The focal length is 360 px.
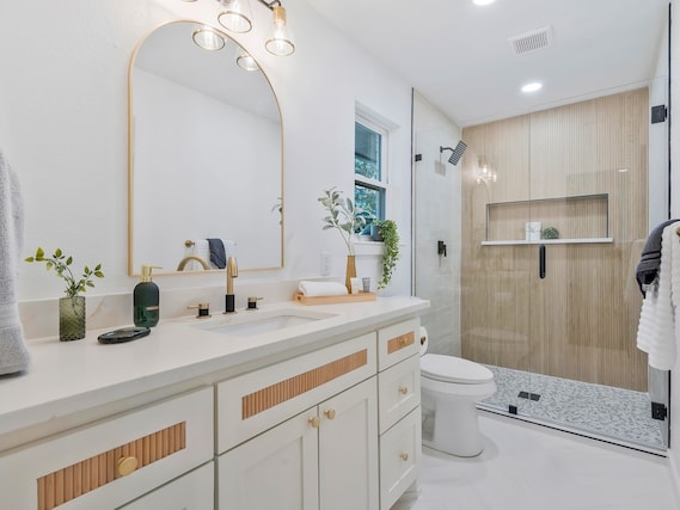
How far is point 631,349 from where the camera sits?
267cm

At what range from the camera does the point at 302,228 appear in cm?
187

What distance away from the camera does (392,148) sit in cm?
266

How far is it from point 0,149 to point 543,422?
289 cm

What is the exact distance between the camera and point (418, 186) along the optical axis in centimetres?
289

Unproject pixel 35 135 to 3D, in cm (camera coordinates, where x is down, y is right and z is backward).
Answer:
(-34, -85, -105)

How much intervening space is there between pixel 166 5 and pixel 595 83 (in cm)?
292

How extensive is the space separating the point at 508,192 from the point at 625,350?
1565 millimetres

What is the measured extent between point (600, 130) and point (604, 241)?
89 cm

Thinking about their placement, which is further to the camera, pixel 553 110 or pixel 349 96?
pixel 553 110

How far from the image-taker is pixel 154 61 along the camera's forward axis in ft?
4.28

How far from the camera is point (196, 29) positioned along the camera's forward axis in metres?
1.43

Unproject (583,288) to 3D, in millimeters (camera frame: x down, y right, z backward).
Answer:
(275, 2005, -2882)

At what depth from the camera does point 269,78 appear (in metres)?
1.70

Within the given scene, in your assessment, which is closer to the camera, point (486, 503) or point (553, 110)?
point (486, 503)

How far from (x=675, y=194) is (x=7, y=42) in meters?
2.82

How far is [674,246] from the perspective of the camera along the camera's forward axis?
115 centimetres

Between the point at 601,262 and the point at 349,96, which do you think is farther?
the point at 601,262

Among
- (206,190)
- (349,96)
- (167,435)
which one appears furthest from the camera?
(349,96)

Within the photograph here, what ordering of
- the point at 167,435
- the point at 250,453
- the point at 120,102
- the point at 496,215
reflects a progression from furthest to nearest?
the point at 496,215 > the point at 120,102 > the point at 250,453 > the point at 167,435

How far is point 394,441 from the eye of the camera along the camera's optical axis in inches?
57.8

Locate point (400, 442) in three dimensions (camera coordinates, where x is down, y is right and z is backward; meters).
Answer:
(0.79, 0.26, -1.51)

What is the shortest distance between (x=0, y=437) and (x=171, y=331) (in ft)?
1.80
